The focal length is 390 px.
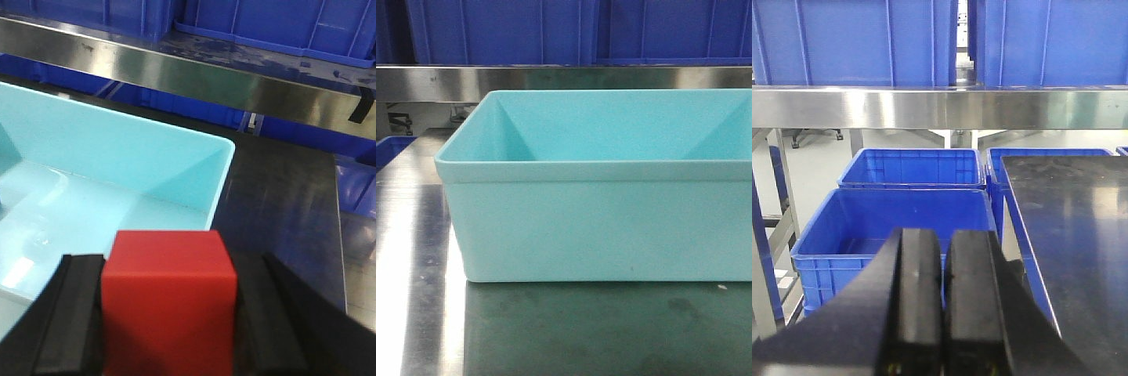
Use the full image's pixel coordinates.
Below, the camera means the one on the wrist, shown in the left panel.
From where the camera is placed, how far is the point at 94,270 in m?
0.098

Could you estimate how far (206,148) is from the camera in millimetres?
415

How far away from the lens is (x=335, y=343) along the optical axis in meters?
0.069

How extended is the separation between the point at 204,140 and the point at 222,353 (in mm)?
321

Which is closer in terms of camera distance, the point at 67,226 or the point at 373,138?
the point at 67,226

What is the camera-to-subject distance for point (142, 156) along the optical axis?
439 mm

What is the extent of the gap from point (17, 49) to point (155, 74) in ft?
0.777

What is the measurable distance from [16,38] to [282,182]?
1.545 feet

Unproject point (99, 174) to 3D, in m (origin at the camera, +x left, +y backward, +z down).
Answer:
(0.109, -0.471, -0.017)

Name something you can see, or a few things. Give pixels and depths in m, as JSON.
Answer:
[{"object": "red cube", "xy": [170, 302], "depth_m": 0.095}, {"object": "pale teal tub", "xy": [110, 125], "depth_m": 0.426}]

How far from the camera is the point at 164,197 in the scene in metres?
0.468

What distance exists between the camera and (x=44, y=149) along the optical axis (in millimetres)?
469

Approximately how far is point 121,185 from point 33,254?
0.136m

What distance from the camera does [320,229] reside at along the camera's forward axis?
18.75 inches

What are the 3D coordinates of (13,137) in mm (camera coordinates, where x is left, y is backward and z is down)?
(216, -470, -63)

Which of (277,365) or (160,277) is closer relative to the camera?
(277,365)

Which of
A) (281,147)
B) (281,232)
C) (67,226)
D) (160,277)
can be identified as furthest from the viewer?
(281,147)

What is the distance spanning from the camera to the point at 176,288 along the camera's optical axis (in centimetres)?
9.4
